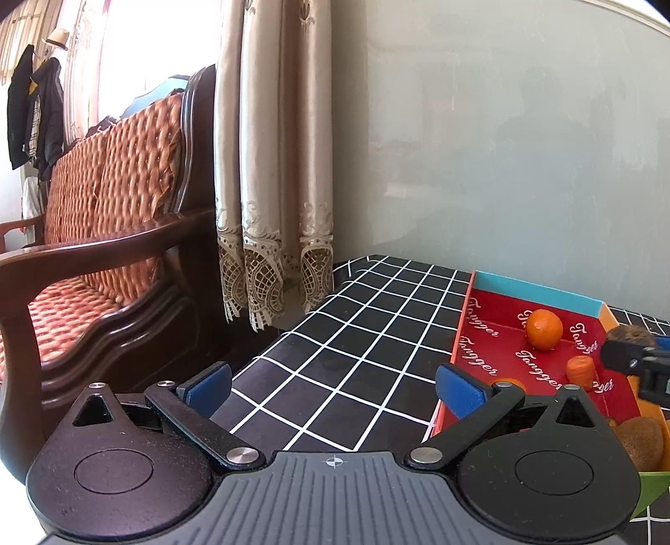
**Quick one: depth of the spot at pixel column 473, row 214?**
481 mm

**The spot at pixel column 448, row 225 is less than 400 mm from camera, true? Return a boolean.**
false

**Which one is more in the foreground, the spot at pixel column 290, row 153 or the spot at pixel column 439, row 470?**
the spot at pixel column 439, row 470

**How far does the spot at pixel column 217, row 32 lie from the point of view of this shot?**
397 mm

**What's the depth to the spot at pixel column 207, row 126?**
528 mm

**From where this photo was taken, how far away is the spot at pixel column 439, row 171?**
483 mm

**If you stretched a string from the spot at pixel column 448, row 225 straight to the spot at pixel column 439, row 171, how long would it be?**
95 mm

